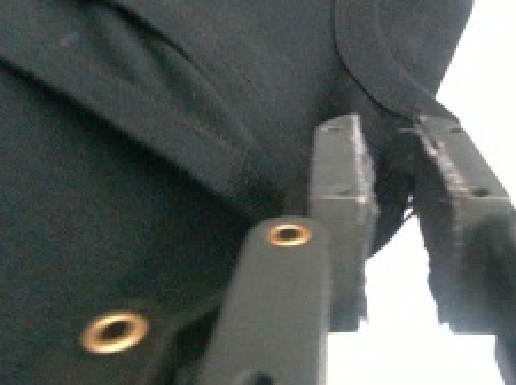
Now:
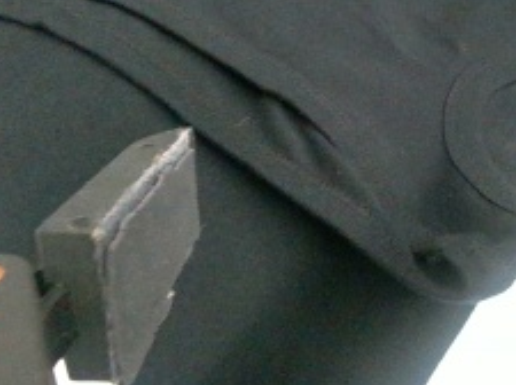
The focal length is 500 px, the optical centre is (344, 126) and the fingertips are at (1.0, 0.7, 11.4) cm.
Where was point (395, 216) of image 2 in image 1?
[271, 141]
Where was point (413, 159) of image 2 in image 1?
[298, 67]
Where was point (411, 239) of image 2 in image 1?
[290, 170]
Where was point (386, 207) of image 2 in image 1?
[258, 131]
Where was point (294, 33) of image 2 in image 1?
out of view
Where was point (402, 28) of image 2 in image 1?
out of view
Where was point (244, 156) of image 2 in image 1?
[62, 84]
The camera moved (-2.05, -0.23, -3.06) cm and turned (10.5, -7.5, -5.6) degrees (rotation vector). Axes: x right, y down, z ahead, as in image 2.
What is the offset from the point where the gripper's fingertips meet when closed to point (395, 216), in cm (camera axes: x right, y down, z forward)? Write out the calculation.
Same point in image 1: (271, 141)
Lens distortion: small
Corrected for the turn = (271, 141) rotated by (-10.5, 7.5, 5.6) degrees = (331, 229)
Disparity in x = 331 − 395 = -64 px
Pixels from centre = 331 − 344 = -13 px
Depth = (focal length × move right − pixels from centre × move ahead) ÷ disparity = (500 × (-2.05) − (-13) × (-3.06)) ÷ (-64) = (-1025 − 39.78) ÷ (-64) = -1064.78 ÷ (-64) = 16.6 cm
Right of the camera = (x − centre x) × depth ÷ focal length = (395 − 344) × 16.6 ÷ 500 = 1.7 cm
Down from the camera = (y − centre y) × depth ÷ focal length = (216 − 126) × 16.6 ÷ 500 = 3.0 cm
From the fingertips = (right, down, depth) − fingertips = (1.7, 3.0, 16.6) − (1.0, 0.7, 11.4) = (0.7, 2.3, 5.2) cm
Between the fingers? no
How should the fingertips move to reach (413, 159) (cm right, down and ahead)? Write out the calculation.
Same point in image 1: (298, 67)
Lens distortion: small
Corrected for the turn = (298, 67) rotated by (-10.5, 7.5, 5.6) degrees = (365, 158)
Disparity in x = 365 − 413 = -48 px
Pixels from centre = 365 − 344 = 21 px
Depth = (focal length × move right − pixels from centre × move ahead) ÷ disparity = (500 × (-2.05) − 21 × (-3.06)) ÷ (-48) = (-1025 − (-64.26)) ÷ (-48) = -960.74 ÷ (-48) = 20.0 cm
Right of the camera = (x − centre x) × depth ÷ focal length = (413 − 344) × 20.0 ÷ 500 = 2.8 cm
Down from the camera = (y − centre y) × depth ÷ focal length = (159 − 126) × 20.0 ÷ 500 = 1.3 cm
From the fingertips = (right, down, depth) − fingertips = (2.8, 1.3, 20.0) − (1.0, 0.7, 11.4) = (1.8, 0.6, 8.6) cm
Between the fingers? no
